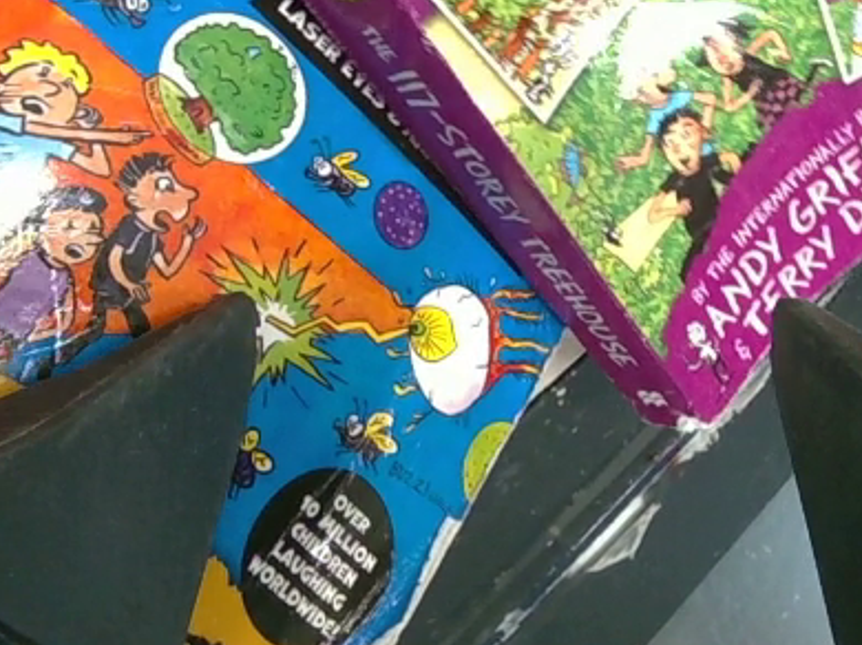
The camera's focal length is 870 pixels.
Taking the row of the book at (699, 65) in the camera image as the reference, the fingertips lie below it.
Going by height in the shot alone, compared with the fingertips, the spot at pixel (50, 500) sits lower.
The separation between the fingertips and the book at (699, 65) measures 0.083 m.
